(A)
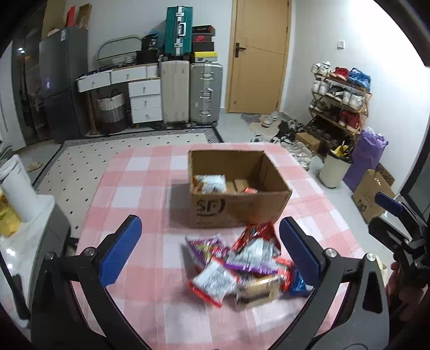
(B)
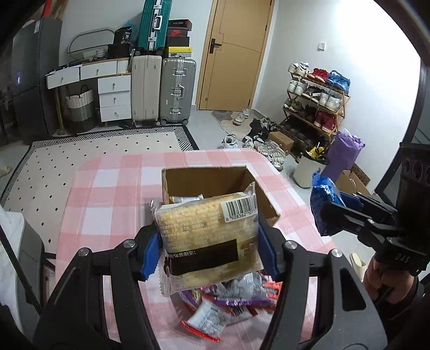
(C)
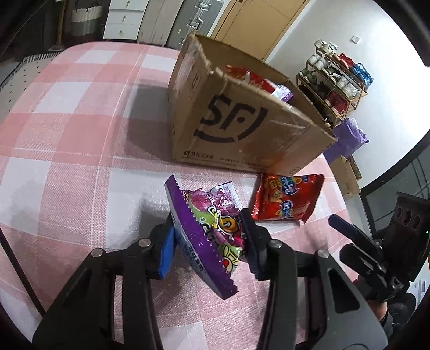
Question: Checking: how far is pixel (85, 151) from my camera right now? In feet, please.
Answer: 0.5

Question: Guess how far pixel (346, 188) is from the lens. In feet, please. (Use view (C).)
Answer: 4.2

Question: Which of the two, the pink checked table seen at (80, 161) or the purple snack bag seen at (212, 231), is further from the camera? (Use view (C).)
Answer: pink checked table

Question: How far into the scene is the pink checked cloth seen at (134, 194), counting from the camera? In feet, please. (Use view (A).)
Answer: 1.7

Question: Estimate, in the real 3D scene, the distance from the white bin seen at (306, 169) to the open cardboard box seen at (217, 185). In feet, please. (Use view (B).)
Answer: 5.1

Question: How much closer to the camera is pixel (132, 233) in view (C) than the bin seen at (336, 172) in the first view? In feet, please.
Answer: 4.3

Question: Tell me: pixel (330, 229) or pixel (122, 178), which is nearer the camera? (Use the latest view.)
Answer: pixel (122, 178)

